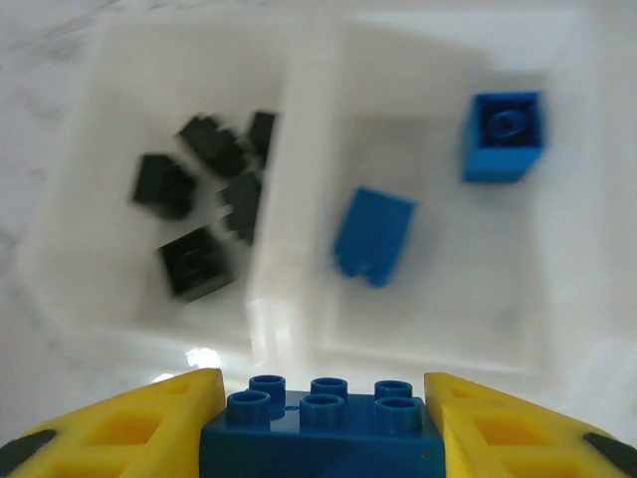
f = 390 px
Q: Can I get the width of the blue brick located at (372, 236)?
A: 3.2 centimetres
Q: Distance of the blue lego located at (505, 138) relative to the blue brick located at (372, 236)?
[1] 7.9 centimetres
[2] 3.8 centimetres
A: 1
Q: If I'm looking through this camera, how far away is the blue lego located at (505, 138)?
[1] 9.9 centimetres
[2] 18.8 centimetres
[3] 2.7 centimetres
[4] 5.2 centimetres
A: 2
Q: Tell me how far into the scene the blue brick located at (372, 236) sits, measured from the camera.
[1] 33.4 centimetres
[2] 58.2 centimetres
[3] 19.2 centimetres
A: 3
